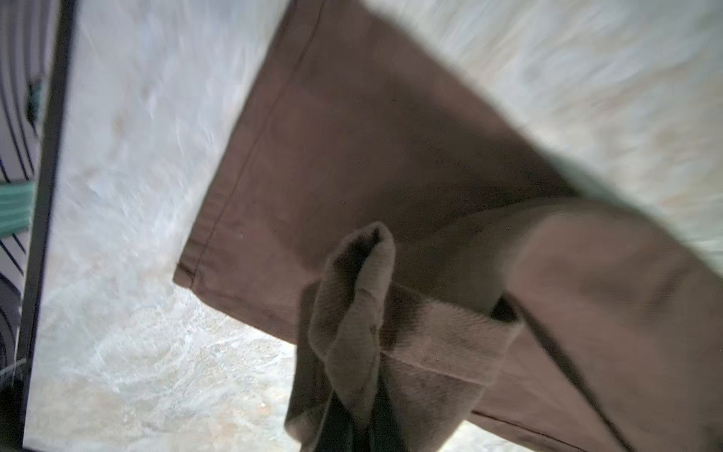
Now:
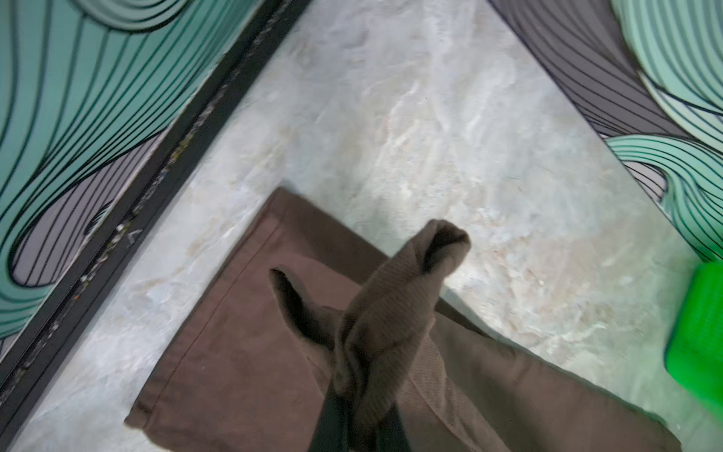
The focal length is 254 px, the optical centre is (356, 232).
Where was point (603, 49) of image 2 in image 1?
out of view
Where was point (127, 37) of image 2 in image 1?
out of view
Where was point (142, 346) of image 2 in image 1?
[108, 243]
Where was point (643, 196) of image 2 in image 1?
out of view
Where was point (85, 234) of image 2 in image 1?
[32, 123]
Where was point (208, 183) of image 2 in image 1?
[103, 21]
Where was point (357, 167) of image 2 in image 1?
out of view
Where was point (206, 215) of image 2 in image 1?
[118, 75]
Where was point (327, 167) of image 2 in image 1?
out of view
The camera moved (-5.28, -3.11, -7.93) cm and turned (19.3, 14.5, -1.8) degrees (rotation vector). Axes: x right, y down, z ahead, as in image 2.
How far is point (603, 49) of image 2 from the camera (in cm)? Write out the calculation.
In image 1: out of view, so can't triangulate
Estimated depth ~ 30.1 cm
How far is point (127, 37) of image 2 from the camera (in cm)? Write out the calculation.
In image 1: out of view, so can't triangulate
Estimated depth ~ 16.1 cm
